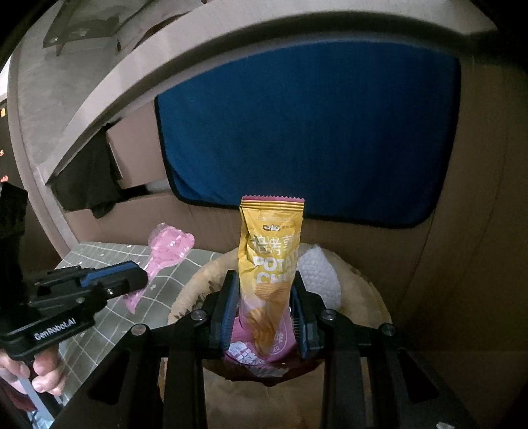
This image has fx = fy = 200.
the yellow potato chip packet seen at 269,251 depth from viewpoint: 10.0 centimeters
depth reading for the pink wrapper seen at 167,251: 17.1 centimeters
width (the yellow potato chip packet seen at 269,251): 2.8 centimeters
